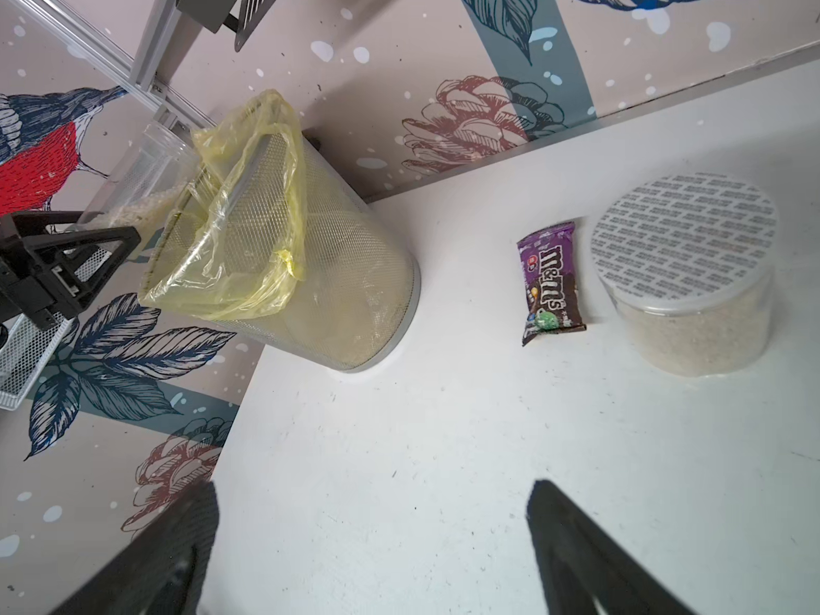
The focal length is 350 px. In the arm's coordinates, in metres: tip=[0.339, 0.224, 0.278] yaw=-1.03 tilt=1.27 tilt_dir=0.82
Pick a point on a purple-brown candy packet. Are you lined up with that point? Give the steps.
Purple-brown candy packet: at (550, 285)
Spot straight below the gripper: (624, 570)
Offset right in the image ≈ 0.028 m, after correcting for the viewing angle (in raw pixels, the point is left of the landing spot)
Offset up in the image ≈ 0.211 m
Image right, in the arm's axes = (cos(yaw), sin(yaw)) = (cos(-1.03), sin(-1.03)) = (0.515, -0.857)
Image up, in the arm's axes = (-sin(yaw), cos(yaw)) = (0.857, 0.515)
Move = offset right * image right + offset up * image up = 0.028 * (0.515, -0.857) + 0.211 * (0.857, 0.515) = (0.195, 0.085) m
Target = tip + move = (0.339, 0.224) + (0.195, 0.085) = (0.534, 0.309) m
Distance to move = sqrt(0.195^2 + 0.085^2) = 0.213 m
Lined up (within 0.02 m)? 0.213 >= 0.02, so no
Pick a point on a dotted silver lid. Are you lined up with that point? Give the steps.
Dotted silver lid: at (687, 292)
Spot straight below the gripper: (624, 570)
Offset right in the image ≈ 0.100 m
Offset up in the image ≈ 0.101 m
Image right, in the arm's axes = (cos(yaw), sin(yaw)) = (cos(-1.03), sin(-1.03)) = (0.515, -0.857)
Image up, in the arm's axes = (-sin(yaw), cos(yaw)) = (0.857, 0.515)
Move = offset right * image right + offset up * image up = 0.100 * (0.515, -0.857) + 0.101 * (0.857, 0.515) = (0.138, -0.034) m
Target = tip + move = (0.339, 0.224) + (0.138, -0.034) = (0.477, 0.190) m
Distance to move = sqrt(0.138^2 + (-0.034)^2) = 0.142 m
Lined up (within 0.02 m)? 0.142 >= 0.02, so no
